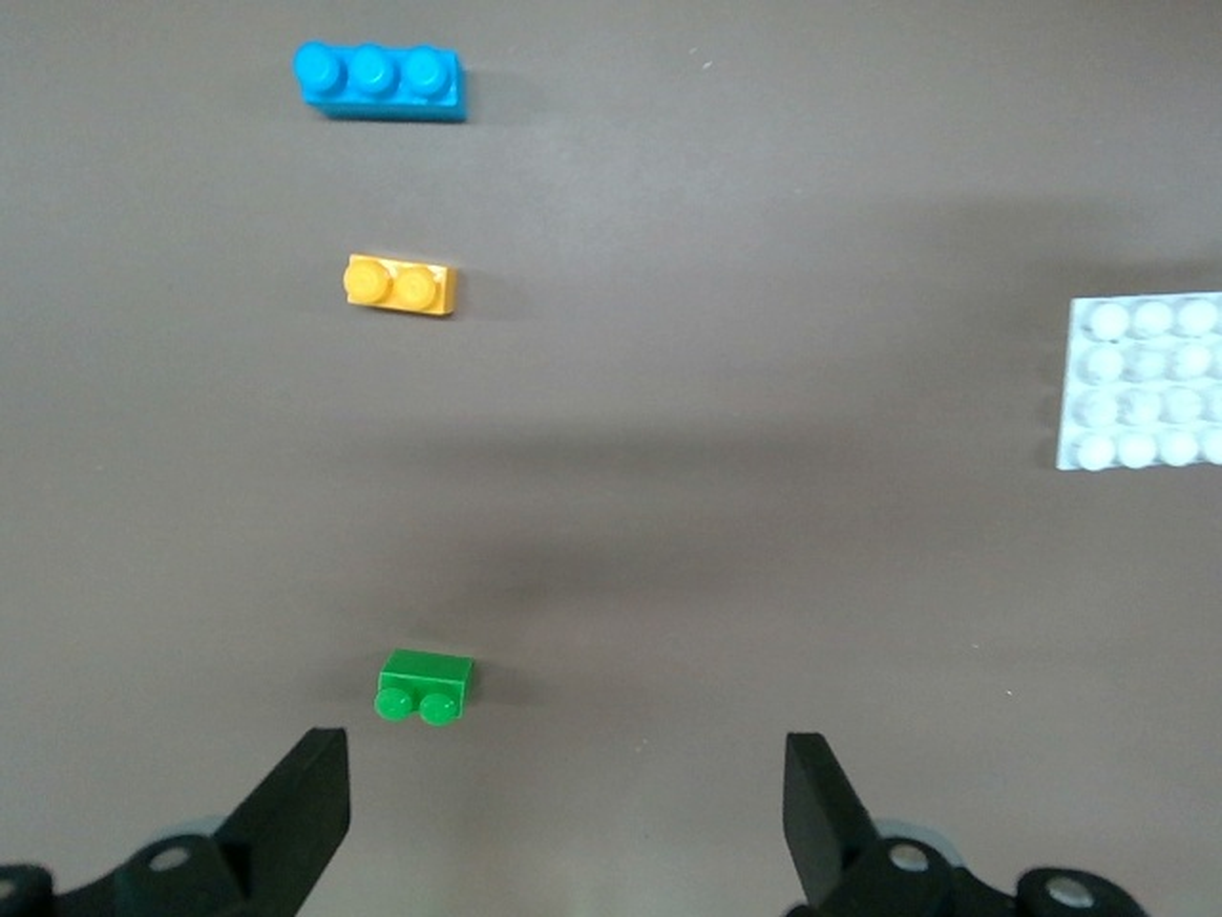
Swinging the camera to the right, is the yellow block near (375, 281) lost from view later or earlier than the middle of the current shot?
Earlier.
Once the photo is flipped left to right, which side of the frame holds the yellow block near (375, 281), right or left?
Right.
